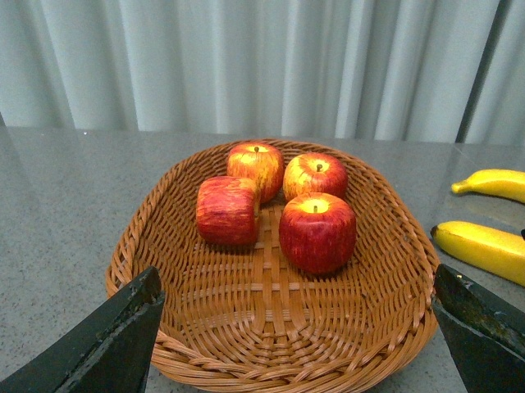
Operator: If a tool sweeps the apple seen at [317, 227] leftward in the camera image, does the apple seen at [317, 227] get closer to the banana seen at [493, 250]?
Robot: no
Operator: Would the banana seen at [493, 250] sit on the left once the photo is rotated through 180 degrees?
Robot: yes
